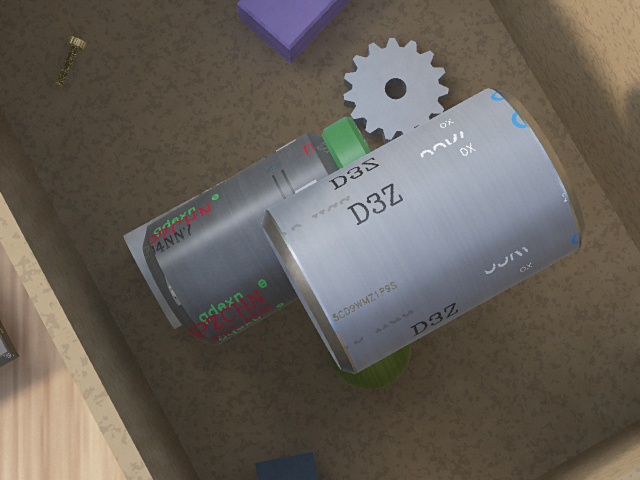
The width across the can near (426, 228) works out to 7.2 centimetres.
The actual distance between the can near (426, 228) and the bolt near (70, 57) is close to 27.0 centimetres.
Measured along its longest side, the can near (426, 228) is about 11.1 centimetres.
